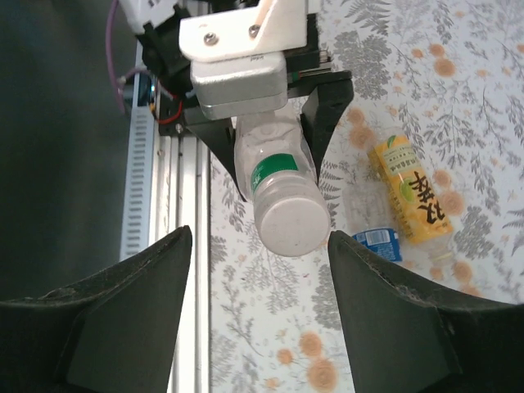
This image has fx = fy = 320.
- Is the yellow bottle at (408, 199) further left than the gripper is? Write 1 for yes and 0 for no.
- 0
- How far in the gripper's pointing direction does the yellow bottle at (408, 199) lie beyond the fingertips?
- 20.5 centimetres or so.
